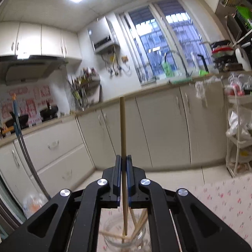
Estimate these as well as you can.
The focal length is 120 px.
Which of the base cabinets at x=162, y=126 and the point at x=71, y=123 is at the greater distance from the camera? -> Farther: the point at x=71, y=123
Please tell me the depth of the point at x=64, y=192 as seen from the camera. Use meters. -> Somewhere near 0.059 meters.
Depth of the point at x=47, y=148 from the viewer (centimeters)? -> Its depth is about 92.8 centimeters.
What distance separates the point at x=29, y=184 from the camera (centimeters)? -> About 66.6 centimeters.
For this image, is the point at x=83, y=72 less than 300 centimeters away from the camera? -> yes
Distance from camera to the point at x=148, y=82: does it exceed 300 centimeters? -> no
